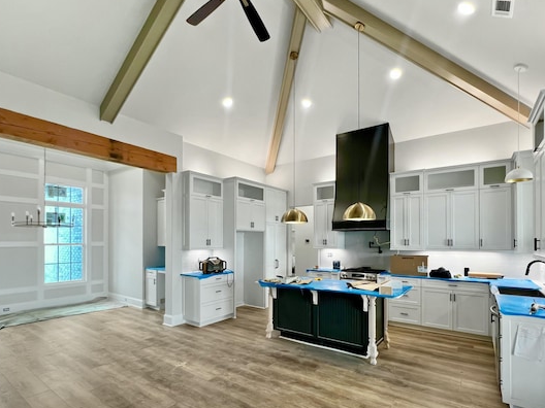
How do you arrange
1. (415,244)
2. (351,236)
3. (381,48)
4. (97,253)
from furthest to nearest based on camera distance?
(97,253) → (351,236) → (415,244) → (381,48)

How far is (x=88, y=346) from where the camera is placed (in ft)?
15.1

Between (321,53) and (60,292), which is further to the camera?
(60,292)

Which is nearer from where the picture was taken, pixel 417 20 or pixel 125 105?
pixel 417 20

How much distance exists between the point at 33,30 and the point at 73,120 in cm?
118

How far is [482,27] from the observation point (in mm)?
3282

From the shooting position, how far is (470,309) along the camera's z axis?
4.67 metres

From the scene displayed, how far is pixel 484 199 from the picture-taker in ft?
15.8

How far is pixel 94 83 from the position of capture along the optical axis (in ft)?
14.3

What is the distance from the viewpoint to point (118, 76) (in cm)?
438

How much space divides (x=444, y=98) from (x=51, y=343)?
733 centimetres

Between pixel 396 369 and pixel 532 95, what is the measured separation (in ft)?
13.7

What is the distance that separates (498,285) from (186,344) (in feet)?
14.8

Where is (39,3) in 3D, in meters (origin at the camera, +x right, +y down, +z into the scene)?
(-2.47, -2.13, 3.29)

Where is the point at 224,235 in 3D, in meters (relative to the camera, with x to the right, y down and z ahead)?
(-0.99, 0.66, 6.42)

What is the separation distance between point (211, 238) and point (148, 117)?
249 centimetres

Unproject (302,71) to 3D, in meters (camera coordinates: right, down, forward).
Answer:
(0.57, -2.42, 5.51)

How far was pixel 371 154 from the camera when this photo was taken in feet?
19.2

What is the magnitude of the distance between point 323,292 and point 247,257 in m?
3.39

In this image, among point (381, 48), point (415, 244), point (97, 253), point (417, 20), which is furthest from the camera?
point (97, 253)

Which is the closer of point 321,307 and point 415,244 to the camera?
point 321,307

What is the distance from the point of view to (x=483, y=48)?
362 centimetres

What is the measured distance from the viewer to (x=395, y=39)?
13.3 ft
